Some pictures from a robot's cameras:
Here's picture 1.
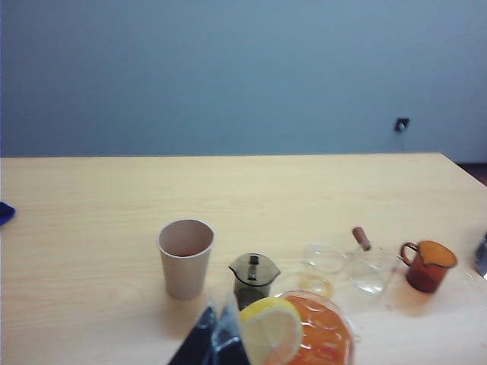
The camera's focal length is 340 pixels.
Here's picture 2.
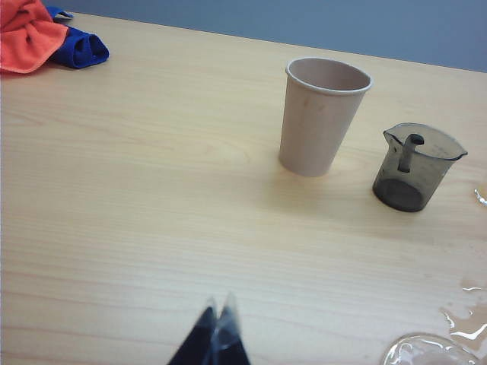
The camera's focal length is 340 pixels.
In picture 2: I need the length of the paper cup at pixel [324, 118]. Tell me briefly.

I'd guess 4.3 in.

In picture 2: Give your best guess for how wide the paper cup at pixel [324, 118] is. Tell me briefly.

roughly 2.4 in

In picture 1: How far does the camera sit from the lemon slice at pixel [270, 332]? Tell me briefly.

That's 8.6 in.

